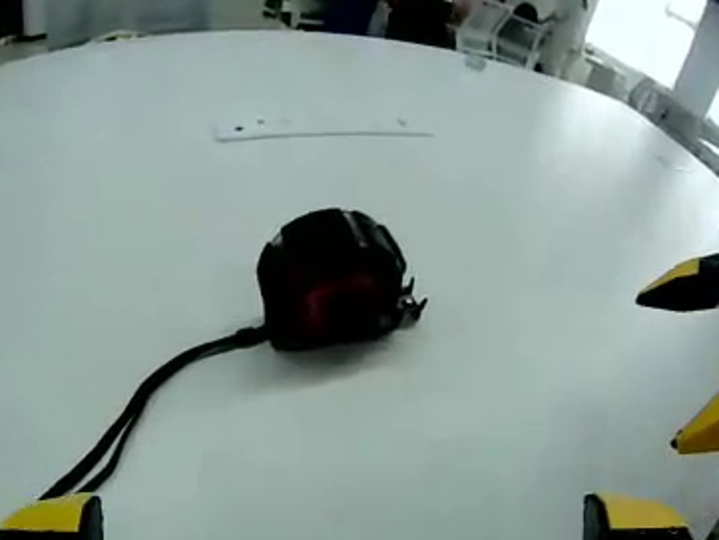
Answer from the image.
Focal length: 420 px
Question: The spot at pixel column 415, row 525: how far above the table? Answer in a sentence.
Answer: The spot at pixel column 415, row 525 is 0.0 centimeters above the table.

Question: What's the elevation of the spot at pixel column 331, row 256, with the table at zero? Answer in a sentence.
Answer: Relative to the table, the height of the spot at pixel column 331, row 256 is 7.9 centimeters.

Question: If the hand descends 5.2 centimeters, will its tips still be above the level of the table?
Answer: yes

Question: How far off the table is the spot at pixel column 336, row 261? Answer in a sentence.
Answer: The spot at pixel column 336, row 261 is 7.7 centimeters above the table.

